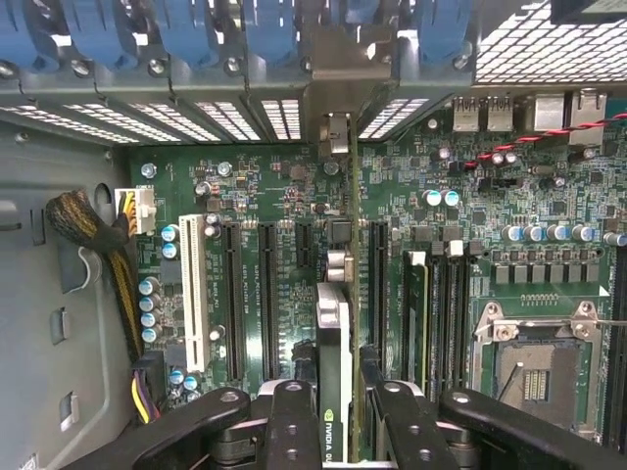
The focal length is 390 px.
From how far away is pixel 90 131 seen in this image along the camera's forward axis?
6.29 inches

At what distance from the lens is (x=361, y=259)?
217 millimetres

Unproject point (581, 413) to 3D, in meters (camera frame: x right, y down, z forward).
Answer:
(0.162, 0.105, 0.230)

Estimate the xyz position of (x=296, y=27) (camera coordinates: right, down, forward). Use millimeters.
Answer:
(-4, -53, 95)

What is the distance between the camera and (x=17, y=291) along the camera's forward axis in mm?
138

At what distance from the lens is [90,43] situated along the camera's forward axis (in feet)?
0.29

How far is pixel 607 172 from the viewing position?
0.708ft

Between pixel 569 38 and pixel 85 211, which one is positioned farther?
pixel 85 211

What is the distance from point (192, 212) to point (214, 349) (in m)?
0.08

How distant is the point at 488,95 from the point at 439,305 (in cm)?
11.4

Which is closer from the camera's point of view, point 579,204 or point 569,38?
point 569,38

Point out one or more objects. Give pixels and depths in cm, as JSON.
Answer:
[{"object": "gpu", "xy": [333, 343], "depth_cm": 13.8}, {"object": "processor socket", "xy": [534, 367], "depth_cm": 22.6}]

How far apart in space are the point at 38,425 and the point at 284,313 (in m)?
0.12

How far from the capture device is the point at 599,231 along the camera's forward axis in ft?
0.72

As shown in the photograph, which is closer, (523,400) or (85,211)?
(85,211)

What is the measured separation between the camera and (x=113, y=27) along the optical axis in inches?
3.47

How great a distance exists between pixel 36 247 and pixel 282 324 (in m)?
0.12

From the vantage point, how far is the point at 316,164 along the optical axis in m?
0.21
